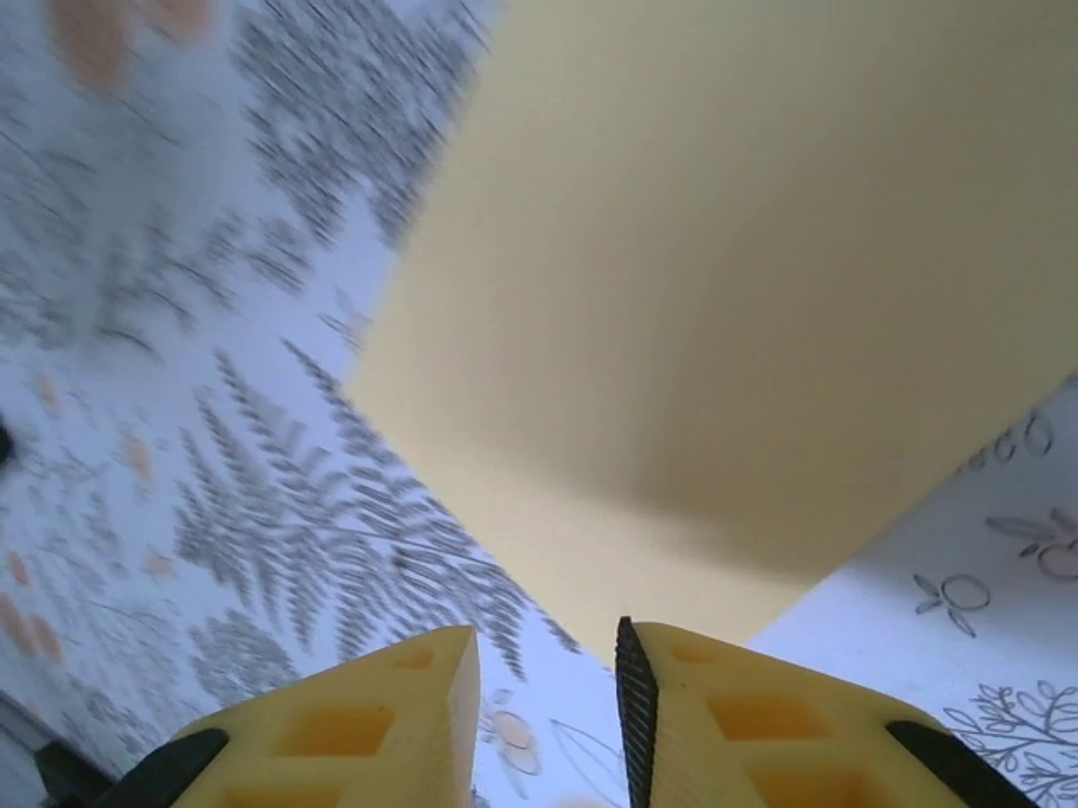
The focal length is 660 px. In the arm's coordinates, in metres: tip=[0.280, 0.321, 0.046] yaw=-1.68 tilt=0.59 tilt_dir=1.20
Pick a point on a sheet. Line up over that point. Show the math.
Sheet: pixel (214, 534)
Spot straight below the gripper: (652, 549)
Error right in the picture ≈ -0.146 m
Error up in the picture ≈ -0.036 m (measured parallel to the ground, though from here the point appears above the landing spot)
Picture right, in the arm's axes = (cos(yaw), sin(yaw)) = (cos(-1.68), sin(-1.68)) = (-0.109, -0.994)
Picture up, in the arm's axes = (-sin(yaw), cos(yaw)) = (0.994, -0.109)
Move = error right × picture right + error up × picture up = -0.146 × (-0.109, -0.994) + (-0.036) × (0.994, -0.109) = (-0.020, 0.149) m
New position = tip + move = (0.280, 0.321) + (-0.020, 0.149) = (0.260, 0.470) m
Distance to move = √((-0.020)² + 0.149²) = 0.150 m
Already lined up (within 0.02 m)? 0.150 ≥ 0.02, so no
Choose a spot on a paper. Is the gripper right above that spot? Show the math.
Paper: pixel (949, 618)
Spot straight below the gripper: (652, 549)
Error right in the picture ≈ 0.047 m
Error up in the picture ≈ 0.001 m
Picture right, in the arm's axes = (cos(yaw), sin(yaw)) = (cos(-1.68), sin(-1.68)) = (-0.109, -0.994)
Picture up, in the arm's axes = (-sin(yaw), cos(yaw)) = (0.994, -0.109)
Move = error right × picture right + error up × picture up = 0.047 × (-0.109, -0.994) + 0.001 × (0.994, -0.109) = (-0.004, -0.047) m
New position = tip + move = (0.280, 0.321) + (-0.004, -0.047) = (0.276, 0.274) m
Distance to move = √((-0.004)² + (-0.047)²) = 0.047 m
Lined up (within 0.02 m)? 0.047 ≥ 0.02, so no
